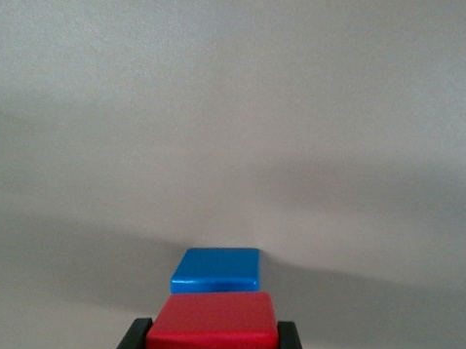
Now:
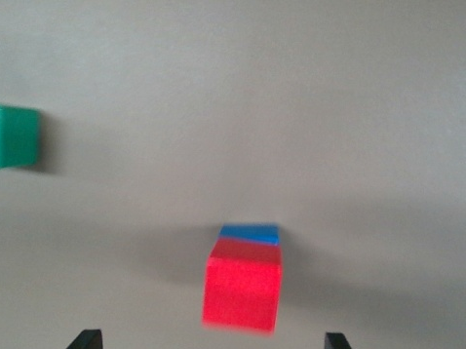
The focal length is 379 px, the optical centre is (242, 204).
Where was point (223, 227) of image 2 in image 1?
[189, 249]
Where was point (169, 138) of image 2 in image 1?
[111, 133]
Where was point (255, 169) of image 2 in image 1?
[229, 173]
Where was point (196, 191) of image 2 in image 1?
[151, 203]
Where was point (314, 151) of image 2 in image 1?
[308, 149]
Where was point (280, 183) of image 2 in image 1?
[262, 192]
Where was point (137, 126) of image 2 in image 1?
[67, 115]
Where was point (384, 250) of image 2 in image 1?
[400, 277]
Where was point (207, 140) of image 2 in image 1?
[162, 135]
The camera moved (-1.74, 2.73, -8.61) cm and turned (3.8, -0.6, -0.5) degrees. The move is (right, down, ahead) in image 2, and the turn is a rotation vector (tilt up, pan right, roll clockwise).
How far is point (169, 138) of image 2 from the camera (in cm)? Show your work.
Same point in image 1: (111, 133)
Lens distortion: small
With the camera's turn undone = (111, 133) rotated by (-3.8, 0.6, 0.5) degrees = (117, 158)
Shift in x = 117 − 169 = -52 px
Pixels from centre = 117 − 242 = -125 px
Depth = (focal length × move right − pixels from centre × move ahead) ÷ shift = (379 × (-1.74) − (-125) × (-8.61)) ÷ (-52) = (-659.46 − 1076.25) ÷ (-52) = -1735.71 ÷ (-52) = 33.4 cm
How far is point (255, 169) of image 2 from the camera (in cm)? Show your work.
Same point in image 1: (229, 173)
Lens distortion: small
With the camera's turn undone = (229, 173) rotated by (-3.8, 0.6, 0.5) degrees = (233, 198)
Shift in y = 198 − 169 = 29 px
Pixels from centre = 198 − 204 = -6 px
Depth = (focal length × move down − pixels from centre × move ahead) ÷ shift = (379 × 2.73 − (-6) × (-8.61)) ÷ 29 = (1034.67 − 51.66) ÷ 29 = 983.01 ÷ 29 = 33.9 cm
